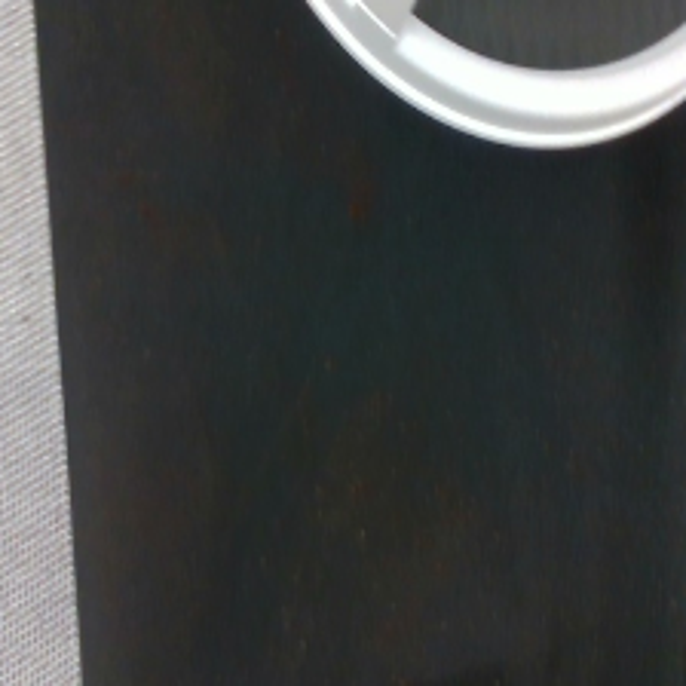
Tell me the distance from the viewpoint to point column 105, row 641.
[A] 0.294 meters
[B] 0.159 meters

A

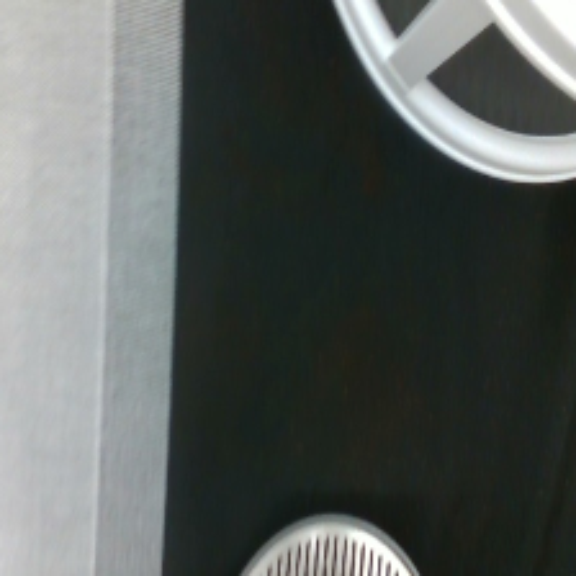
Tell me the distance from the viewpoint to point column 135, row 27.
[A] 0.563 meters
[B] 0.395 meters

B

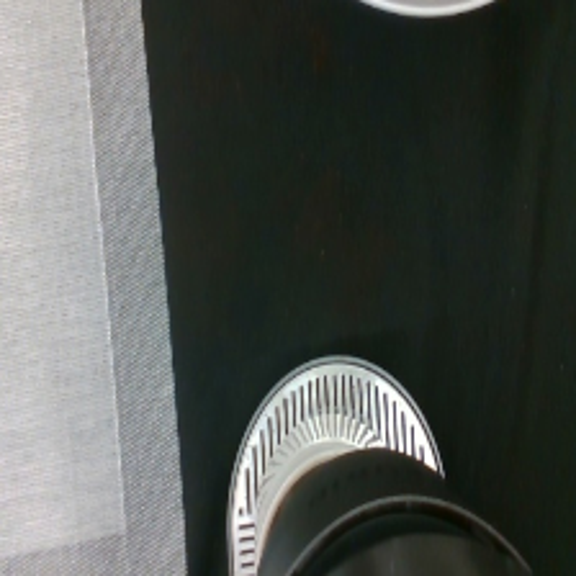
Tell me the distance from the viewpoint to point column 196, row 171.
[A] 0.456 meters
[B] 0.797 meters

A

